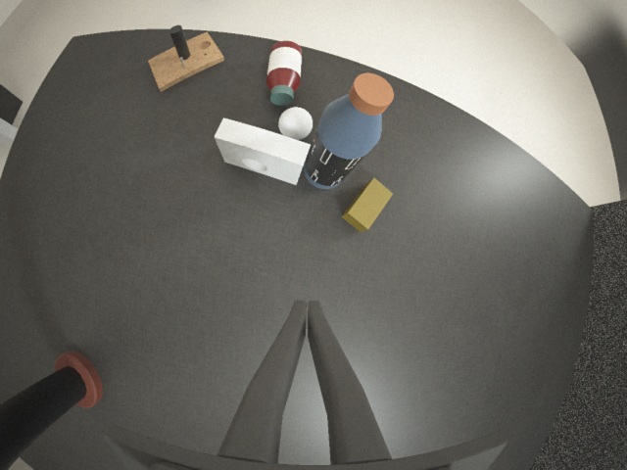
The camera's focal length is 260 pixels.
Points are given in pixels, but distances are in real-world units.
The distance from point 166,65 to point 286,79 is 8.0 inches.
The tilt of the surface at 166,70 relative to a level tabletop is 0 deg.
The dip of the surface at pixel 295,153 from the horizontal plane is 0 deg.
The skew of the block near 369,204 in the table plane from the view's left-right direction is 52 deg.
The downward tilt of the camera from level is 79 deg.
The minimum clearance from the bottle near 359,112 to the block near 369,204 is 1.1 inches.
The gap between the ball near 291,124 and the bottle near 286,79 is 0.6 inches.
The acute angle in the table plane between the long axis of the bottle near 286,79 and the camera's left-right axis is 89 deg.
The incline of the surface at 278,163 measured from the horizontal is 90 deg.
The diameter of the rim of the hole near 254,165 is 1.3 inches.
